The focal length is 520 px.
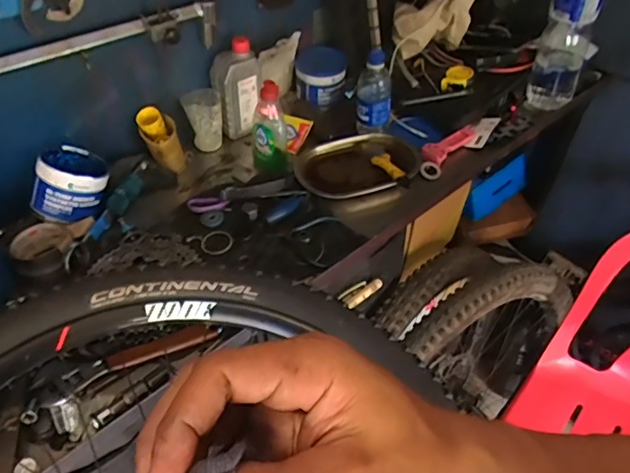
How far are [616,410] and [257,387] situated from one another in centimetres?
114.2

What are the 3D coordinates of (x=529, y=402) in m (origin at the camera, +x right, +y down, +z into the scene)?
(0.458, 0.354, 1.114)

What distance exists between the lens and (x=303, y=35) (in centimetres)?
104.2

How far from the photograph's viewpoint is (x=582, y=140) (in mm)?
1201

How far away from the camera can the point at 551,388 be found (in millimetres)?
1113

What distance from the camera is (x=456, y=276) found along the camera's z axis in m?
1.026

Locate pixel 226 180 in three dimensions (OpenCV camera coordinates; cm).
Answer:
(-15.9, -10.1, 93.4)

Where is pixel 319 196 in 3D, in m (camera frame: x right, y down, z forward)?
(0.007, -0.069, 0.891)

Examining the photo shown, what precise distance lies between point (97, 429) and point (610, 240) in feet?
4.238

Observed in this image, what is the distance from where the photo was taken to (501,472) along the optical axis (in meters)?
0.257

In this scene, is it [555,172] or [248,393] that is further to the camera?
[555,172]

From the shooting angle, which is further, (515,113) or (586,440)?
(515,113)

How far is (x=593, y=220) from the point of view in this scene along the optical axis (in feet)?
4.382

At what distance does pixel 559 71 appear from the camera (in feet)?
3.464

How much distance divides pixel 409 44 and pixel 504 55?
7.65 inches

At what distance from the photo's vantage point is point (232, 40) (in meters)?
0.923

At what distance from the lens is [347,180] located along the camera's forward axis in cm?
95.3

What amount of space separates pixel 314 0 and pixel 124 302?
70.3 cm

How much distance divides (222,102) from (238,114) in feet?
0.135

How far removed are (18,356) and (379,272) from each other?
0.634 meters

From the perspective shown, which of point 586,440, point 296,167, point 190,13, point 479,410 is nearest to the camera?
point 586,440

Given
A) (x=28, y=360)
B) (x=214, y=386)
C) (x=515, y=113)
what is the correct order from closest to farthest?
(x=214, y=386) → (x=28, y=360) → (x=515, y=113)

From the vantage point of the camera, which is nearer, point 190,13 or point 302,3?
point 190,13
